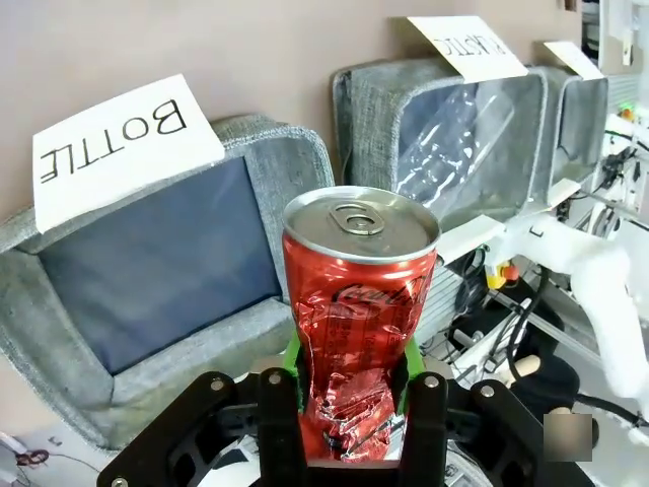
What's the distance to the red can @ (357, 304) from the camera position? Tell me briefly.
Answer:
About 10.9 cm.
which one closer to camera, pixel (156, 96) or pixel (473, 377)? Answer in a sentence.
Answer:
That would be pixel (156, 96).
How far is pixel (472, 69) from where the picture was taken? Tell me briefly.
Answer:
About 34.3 cm.
